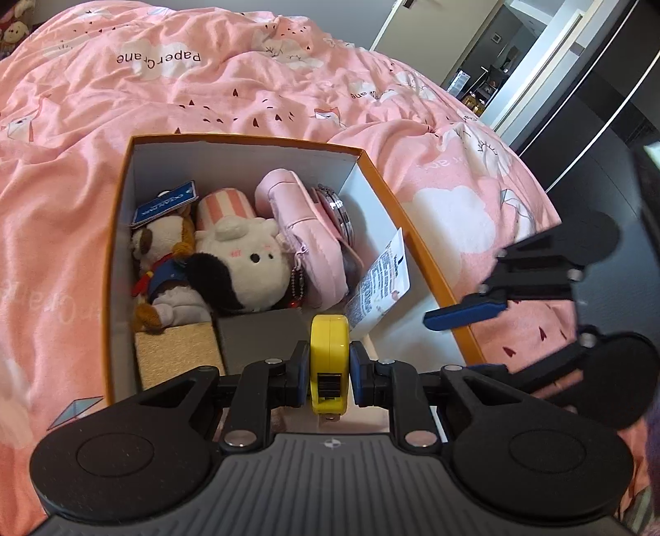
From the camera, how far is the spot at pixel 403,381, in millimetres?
~90 mm
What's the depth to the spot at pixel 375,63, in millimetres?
~889 mm
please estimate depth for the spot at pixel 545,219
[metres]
~0.565 m
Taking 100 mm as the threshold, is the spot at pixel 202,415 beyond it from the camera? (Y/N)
N
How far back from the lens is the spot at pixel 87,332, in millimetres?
~183 mm
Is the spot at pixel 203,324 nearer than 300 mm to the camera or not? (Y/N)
Y
